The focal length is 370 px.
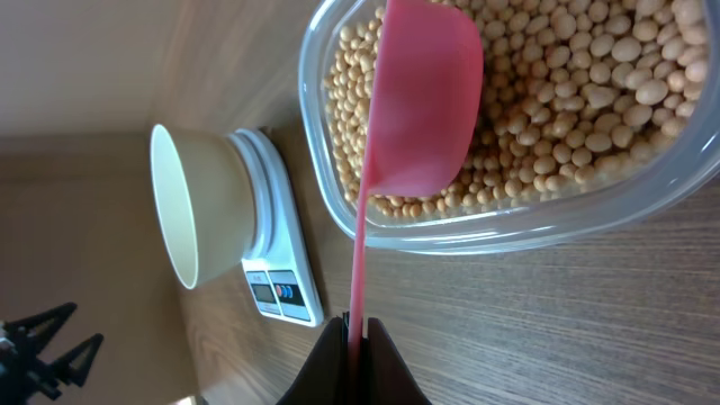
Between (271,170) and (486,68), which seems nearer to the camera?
(486,68)

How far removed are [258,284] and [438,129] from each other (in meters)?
0.378

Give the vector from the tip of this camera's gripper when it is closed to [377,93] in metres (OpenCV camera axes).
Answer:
(0.007, -0.069, 0.019)

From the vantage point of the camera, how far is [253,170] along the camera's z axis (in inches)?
13.85

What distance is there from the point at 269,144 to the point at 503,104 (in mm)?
268

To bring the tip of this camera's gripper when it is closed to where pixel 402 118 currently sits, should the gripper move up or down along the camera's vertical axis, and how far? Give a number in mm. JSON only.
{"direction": "up", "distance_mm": 61}

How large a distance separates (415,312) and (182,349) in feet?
3.338

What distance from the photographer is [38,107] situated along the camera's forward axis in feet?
2.565

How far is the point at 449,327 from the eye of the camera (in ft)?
0.770

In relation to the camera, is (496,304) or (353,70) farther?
(496,304)

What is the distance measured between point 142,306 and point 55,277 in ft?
0.700

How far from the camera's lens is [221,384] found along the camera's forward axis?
31.73 inches

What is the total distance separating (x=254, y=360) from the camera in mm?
579

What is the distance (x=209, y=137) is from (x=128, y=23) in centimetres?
40.9

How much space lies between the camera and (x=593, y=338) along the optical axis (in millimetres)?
165

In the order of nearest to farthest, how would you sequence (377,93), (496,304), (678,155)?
(678,155), (377,93), (496,304)

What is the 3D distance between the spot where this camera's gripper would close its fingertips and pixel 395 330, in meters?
0.197

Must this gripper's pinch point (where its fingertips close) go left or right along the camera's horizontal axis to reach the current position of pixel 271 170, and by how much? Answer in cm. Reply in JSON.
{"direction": "left", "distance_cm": 8.2}

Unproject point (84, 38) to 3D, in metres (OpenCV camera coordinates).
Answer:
(-0.453, -0.272, 0.602)

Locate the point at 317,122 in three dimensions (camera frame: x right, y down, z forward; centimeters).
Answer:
(-2.0, -4.1, 18.8)

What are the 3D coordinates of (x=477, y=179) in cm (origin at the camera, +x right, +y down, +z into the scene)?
(5.0, -0.9, 15.1)

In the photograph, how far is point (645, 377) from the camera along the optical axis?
15.2cm

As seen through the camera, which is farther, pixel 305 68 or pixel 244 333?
pixel 244 333

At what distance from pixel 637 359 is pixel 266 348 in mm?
469

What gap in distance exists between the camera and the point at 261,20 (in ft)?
1.212

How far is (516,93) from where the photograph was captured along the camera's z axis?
14.1 cm

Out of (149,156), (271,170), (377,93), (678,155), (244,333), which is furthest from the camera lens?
(149,156)
